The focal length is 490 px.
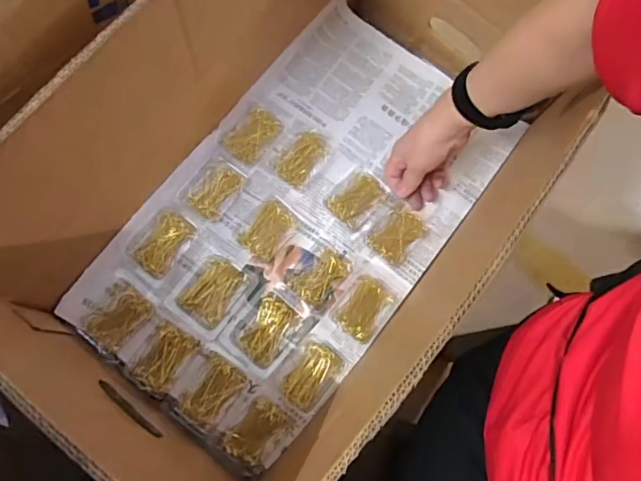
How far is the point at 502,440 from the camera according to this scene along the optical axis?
382mm

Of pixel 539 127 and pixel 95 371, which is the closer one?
pixel 95 371

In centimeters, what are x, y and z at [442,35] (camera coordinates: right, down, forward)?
(16.7, -28.0, 67.4)

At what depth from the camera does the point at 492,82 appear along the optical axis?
0.429 m

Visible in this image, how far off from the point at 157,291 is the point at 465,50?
50.9 centimetres

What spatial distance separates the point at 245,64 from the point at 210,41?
0.184 feet

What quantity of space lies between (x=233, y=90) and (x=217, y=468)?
1.427 feet

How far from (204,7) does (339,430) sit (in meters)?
0.437

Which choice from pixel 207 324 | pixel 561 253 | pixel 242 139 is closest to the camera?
pixel 207 324

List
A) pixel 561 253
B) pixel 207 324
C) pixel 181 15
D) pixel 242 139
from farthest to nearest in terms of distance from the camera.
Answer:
pixel 561 253
pixel 242 139
pixel 207 324
pixel 181 15

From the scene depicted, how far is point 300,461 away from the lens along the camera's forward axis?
53.8cm

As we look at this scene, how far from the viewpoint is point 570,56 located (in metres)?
0.371

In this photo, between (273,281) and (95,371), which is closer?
(95,371)

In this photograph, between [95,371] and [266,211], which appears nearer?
[95,371]

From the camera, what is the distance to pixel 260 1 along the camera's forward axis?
525 millimetres

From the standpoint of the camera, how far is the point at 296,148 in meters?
0.635

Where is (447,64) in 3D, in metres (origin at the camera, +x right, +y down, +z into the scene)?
(0.183, -0.252, 0.706)

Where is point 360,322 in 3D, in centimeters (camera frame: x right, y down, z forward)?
(4.8, 9.8, 58.8)

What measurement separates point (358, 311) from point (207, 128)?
29.6cm

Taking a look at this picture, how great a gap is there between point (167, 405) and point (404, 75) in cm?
52.5

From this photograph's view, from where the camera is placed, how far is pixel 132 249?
0.587 meters

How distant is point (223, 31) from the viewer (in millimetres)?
532

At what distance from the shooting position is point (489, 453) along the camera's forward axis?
387 mm
